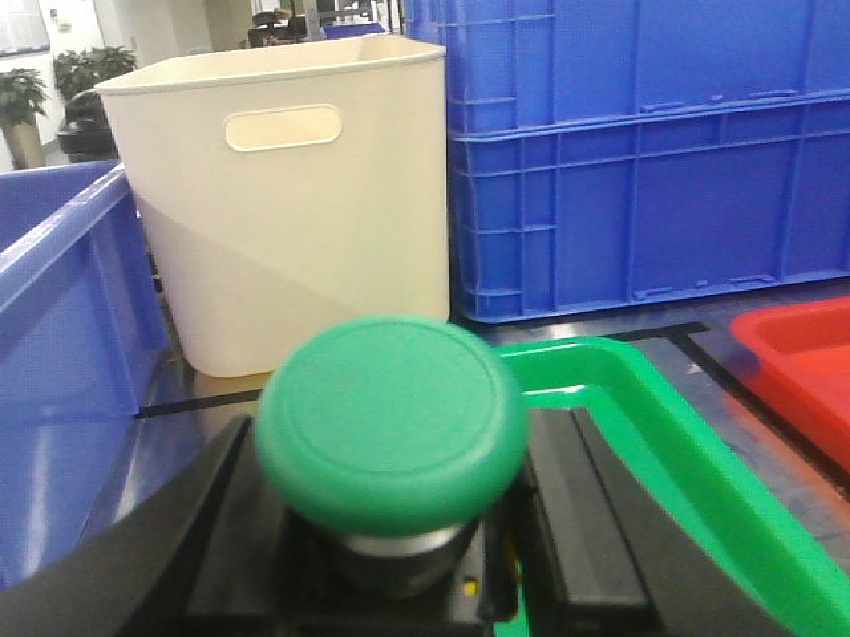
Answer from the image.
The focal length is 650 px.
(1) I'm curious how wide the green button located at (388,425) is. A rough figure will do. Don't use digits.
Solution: Thirty-five millimetres.
